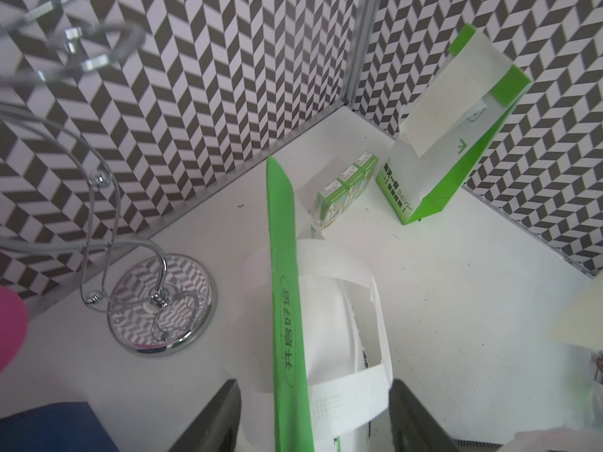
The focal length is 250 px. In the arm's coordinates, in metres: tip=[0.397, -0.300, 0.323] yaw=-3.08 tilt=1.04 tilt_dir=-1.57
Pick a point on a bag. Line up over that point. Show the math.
Bag: at (461, 110)
Going straight down, the gripper lands at: (298, 391)
Offset right in the picture ≈ 0.213 m
Offset up in the picture ≈ 0.307 m
Picture right, in the arm's axes = (cos(yaw), sin(yaw)) = (cos(-3.08), sin(-3.08)) = (-0.998, -0.062)
Picture up, in the arm's axes = (-sin(yaw), cos(yaw)) = (0.062, -0.998)
Move = offset right × picture right + offset up × picture up = 0.213 × (-0.998, -0.062) + 0.307 × (0.062, -0.998) = (-0.194, -0.320) m
Goal = tip + move = (0.397, -0.300) + (-0.194, -0.320) = (0.203, -0.620) m
Length of the move = √((-0.194)² + (-0.320)²) = 0.374 m
Lined up before the move (within 0.02 m)? 0.374 ≥ 0.02, so no
